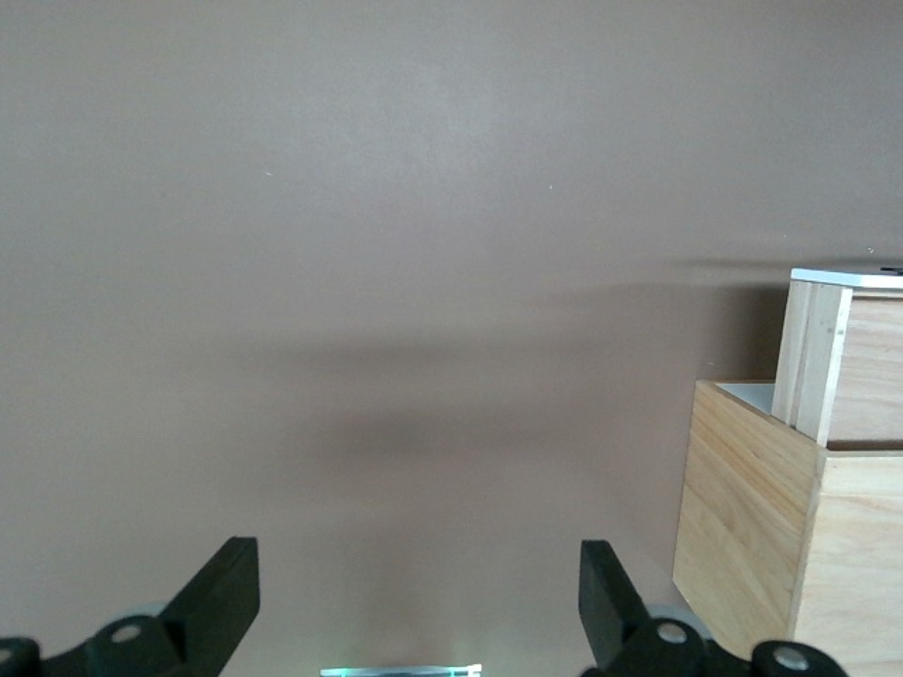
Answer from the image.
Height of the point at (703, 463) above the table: 3.9 centimeters
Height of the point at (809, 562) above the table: 20.8 centimeters
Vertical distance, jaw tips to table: 41.6 centimeters
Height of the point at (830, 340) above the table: 16.5 centimeters
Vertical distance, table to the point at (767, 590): 16.9 centimeters
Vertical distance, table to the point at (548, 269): 0.0 centimeters
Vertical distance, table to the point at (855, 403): 12.8 centimeters
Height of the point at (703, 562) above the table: 6.9 centimeters
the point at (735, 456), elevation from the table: 9.3 centimeters
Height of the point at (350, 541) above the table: 0.0 centimeters
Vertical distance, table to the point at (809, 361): 14.6 centimeters
